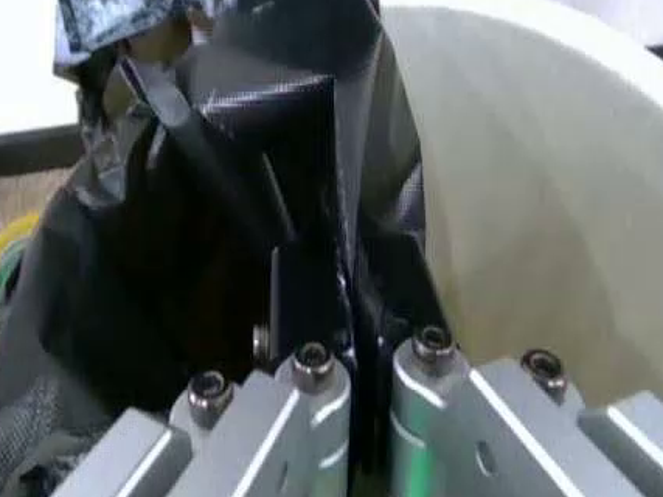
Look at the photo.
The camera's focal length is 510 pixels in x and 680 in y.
The distance between the lens and point <544, 152> is 22 centimetres.
From the viewpoint, point <520, 154> is farther than point <280, 165> by approximately 10 centimetres.
The range from the camera to point <342, 33> is 13 centimetres.
Subtracting the depth of point <446, 393> from that of point <477, 33> gives 12 centimetres.
Point <446, 393> and point <520, 154> are 16 centimetres apart.
Point <500, 317> appears at a camera distance of 28 centimetres.
